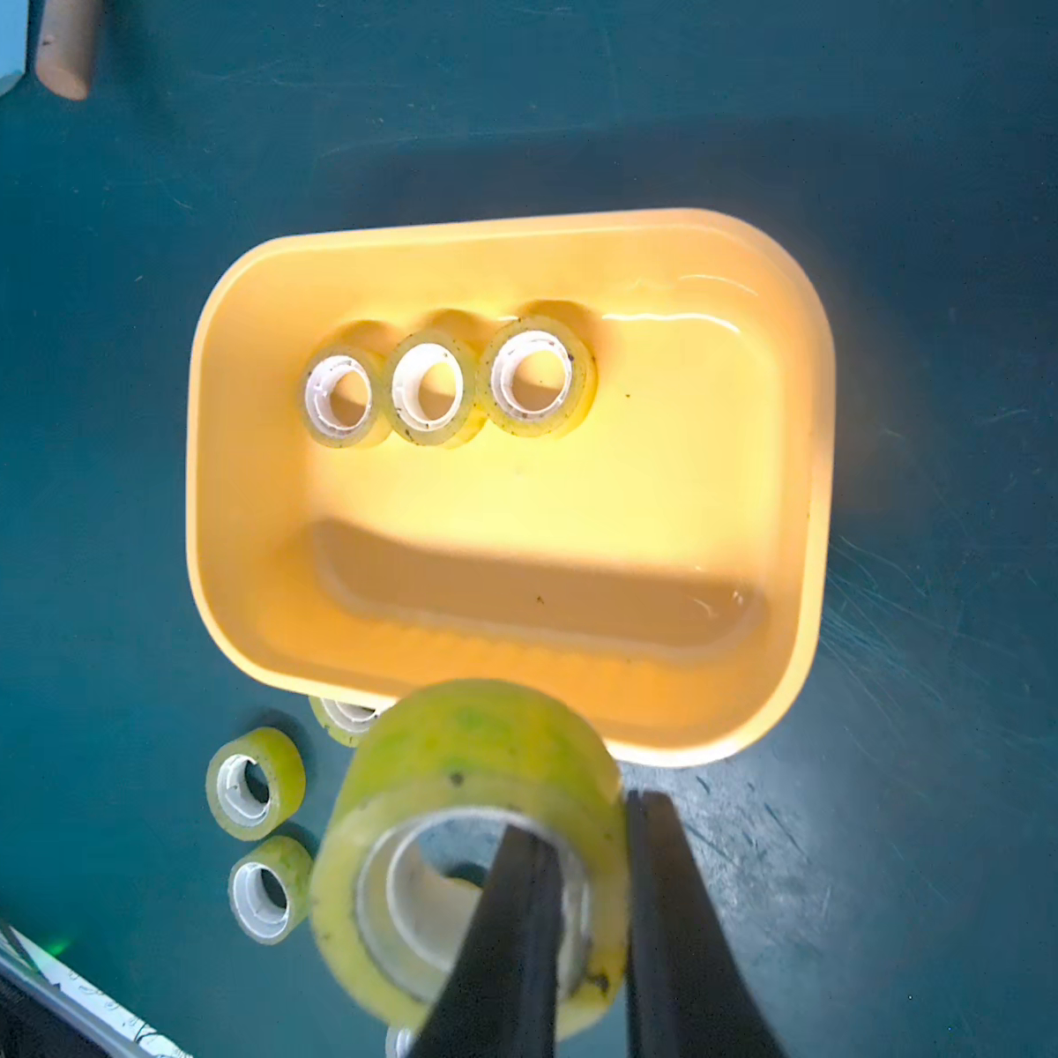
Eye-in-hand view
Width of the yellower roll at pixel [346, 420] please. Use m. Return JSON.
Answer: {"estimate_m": 0.034}
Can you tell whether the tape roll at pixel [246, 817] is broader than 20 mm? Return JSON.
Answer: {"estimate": true}
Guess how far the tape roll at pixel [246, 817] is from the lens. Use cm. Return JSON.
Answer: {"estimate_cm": 30.5}
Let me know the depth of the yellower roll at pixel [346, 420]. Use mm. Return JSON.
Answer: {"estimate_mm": 281}
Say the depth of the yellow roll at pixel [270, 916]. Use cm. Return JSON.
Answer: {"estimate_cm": 30.7}
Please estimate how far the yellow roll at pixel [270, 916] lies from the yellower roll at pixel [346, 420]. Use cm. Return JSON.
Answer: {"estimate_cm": 24.3}
